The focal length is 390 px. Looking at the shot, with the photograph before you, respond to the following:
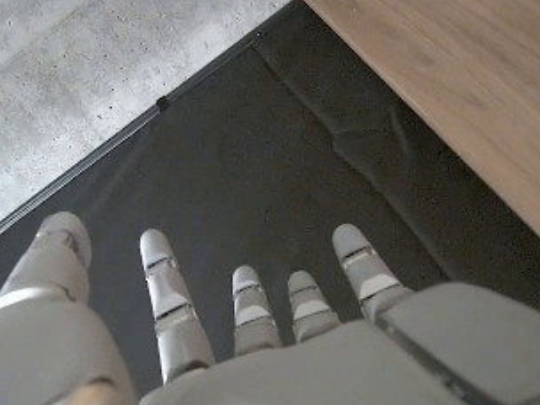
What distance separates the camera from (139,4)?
31.18 inches

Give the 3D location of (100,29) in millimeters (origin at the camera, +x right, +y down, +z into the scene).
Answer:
(-343, -317, 786)

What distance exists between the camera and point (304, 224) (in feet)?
1.770

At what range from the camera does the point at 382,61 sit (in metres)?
0.589

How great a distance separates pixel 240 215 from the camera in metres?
0.584

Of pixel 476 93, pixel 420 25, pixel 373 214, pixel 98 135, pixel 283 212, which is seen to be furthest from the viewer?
pixel 98 135

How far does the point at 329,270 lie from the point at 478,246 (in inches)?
5.96

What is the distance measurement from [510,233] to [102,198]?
2.101ft

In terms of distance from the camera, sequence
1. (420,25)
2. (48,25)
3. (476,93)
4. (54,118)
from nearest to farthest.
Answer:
1. (476,93)
2. (420,25)
3. (48,25)
4. (54,118)

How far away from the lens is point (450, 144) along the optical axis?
0.518 meters

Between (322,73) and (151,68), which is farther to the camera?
(151,68)

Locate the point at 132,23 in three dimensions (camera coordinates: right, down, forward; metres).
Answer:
(-0.283, -0.330, 0.807)

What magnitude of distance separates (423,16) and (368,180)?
0.173 m

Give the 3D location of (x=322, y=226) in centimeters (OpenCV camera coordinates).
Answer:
(6.3, 3.1, 52.9)

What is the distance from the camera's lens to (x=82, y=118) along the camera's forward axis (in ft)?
2.851

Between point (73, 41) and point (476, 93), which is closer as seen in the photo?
point (476, 93)

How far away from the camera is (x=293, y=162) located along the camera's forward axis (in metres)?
0.612

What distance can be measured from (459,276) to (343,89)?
32.8 centimetres

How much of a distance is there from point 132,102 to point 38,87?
0.659ft

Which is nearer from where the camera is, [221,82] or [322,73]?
[322,73]

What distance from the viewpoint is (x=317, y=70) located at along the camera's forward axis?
28.22 inches

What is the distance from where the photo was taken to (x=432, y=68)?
486mm

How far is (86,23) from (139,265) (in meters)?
0.475
